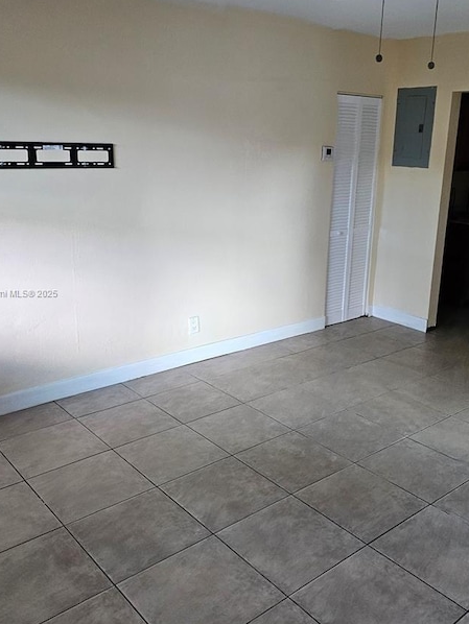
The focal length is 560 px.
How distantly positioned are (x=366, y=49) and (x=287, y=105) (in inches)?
39.0

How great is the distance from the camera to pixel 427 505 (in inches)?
104

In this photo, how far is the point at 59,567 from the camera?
2282 mm

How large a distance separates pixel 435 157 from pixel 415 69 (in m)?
0.78

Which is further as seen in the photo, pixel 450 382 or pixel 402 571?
pixel 450 382

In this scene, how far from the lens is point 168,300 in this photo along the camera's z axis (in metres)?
4.05

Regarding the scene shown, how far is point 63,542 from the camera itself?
7.94ft

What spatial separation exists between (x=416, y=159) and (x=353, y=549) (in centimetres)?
358

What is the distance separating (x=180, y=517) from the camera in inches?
101

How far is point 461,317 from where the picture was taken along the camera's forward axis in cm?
547

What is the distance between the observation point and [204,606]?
2.09 meters

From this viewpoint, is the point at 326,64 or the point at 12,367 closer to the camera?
the point at 12,367

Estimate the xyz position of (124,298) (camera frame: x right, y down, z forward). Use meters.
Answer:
(-0.74, -0.09, 3.83)

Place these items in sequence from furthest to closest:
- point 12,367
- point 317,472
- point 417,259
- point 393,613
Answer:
1. point 417,259
2. point 12,367
3. point 317,472
4. point 393,613

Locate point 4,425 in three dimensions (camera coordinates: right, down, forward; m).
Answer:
(-1.34, 0.66, 3.36)

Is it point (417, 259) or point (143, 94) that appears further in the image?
point (417, 259)

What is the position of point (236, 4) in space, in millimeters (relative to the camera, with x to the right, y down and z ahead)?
(14, -2061, 3694)

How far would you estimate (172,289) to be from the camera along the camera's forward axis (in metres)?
4.05

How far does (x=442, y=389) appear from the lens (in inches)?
153

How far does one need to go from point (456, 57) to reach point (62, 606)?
456cm

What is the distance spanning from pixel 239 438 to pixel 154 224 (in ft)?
5.09

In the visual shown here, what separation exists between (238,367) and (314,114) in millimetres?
2135

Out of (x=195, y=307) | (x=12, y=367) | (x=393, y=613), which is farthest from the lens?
(x=195, y=307)
